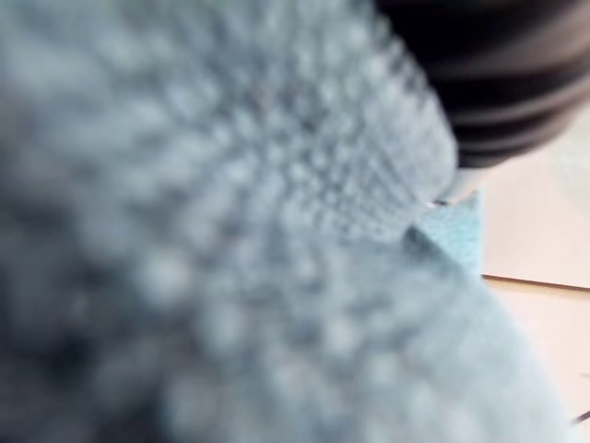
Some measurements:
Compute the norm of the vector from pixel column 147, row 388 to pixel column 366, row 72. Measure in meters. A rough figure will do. 0.09 meters
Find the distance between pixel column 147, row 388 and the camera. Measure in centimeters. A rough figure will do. 7 centimeters
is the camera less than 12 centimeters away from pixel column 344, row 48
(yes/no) yes
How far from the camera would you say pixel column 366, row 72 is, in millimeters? 65 millimeters
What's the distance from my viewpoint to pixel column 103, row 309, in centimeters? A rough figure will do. 4 centimeters
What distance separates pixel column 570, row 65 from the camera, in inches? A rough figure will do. 3 inches
